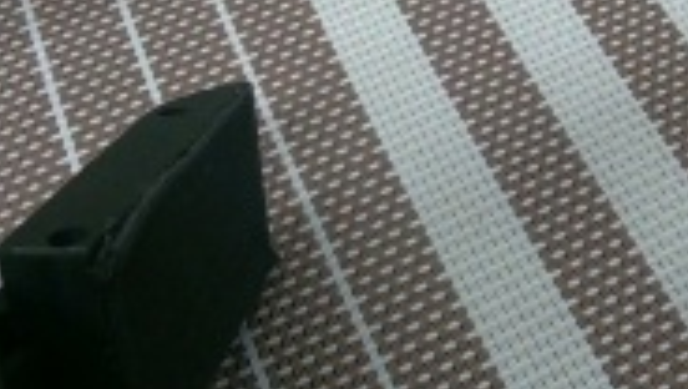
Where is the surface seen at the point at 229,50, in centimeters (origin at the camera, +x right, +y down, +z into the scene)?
(-1.6, -2.1, 11.9)

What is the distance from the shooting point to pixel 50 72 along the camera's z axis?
0.123 m

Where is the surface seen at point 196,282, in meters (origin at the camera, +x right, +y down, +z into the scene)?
(-0.013, 0.008, 0.078)

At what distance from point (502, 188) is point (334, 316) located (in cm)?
2.6

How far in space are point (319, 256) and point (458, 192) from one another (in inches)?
0.76

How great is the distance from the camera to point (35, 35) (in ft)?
0.413

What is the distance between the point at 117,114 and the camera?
0.118 m

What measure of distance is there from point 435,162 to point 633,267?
2.9 centimetres

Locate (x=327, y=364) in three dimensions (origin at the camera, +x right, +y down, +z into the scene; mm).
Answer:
(-1, 20, 100)

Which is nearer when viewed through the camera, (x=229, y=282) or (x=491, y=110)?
(x=229, y=282)

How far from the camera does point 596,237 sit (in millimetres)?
99

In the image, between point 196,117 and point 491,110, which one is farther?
point 491,110

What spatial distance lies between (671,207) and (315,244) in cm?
4.6

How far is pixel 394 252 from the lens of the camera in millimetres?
103

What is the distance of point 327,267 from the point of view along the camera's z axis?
104 mm

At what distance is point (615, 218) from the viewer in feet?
0.328

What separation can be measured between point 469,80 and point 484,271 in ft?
0.090

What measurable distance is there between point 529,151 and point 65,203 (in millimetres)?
58

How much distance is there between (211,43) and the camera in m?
0.120

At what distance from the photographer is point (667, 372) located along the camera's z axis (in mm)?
92

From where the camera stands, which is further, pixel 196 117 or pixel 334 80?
pixel 334 80
